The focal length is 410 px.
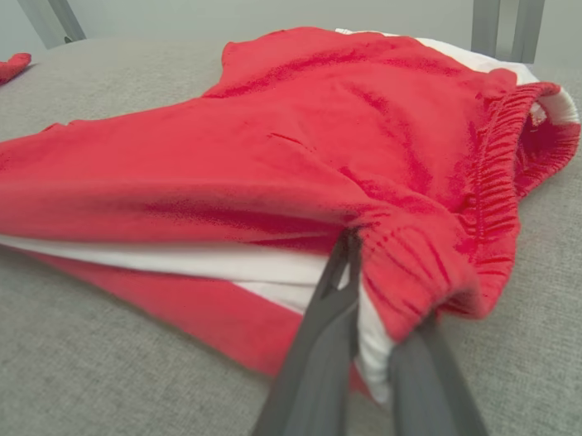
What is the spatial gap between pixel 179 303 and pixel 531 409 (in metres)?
0.132

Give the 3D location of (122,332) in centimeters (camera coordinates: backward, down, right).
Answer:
(-18.4, 4.8, -6.9)

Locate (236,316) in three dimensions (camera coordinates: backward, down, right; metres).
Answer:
(-0.152, 0.035, -0.019)

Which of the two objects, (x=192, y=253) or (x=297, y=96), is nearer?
(x=192, y=253)

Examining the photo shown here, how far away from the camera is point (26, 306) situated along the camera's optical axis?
21.1 centimetres

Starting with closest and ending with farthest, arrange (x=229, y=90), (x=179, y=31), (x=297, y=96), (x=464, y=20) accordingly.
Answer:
1. (x=297, y=96)
2. (x=229, y=90)
3. (x=464, y=20)
4. (x=179, y=31)

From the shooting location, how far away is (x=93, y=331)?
188mm

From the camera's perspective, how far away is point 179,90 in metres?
0.351

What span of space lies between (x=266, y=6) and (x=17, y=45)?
0.578 meters

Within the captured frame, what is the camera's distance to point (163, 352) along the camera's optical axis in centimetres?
17.1

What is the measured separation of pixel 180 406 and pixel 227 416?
0.063 ft

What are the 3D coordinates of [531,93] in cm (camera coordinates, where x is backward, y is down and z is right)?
(-15.1, -5.0, 9.7)

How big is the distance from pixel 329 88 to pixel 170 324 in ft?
0.553

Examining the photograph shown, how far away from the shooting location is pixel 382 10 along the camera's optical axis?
0.622m

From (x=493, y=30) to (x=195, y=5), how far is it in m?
0.571

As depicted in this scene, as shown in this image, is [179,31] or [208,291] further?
[179,31]

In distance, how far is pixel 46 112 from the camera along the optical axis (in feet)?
1.247

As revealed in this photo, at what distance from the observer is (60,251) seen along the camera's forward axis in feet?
0.683

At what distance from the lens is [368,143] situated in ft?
0.685

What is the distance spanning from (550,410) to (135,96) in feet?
1.180

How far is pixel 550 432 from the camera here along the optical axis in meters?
0.114

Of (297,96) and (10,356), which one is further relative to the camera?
(297,96)

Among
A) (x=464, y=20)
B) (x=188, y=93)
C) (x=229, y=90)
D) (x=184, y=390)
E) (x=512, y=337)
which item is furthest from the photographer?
(x=464, y=20)
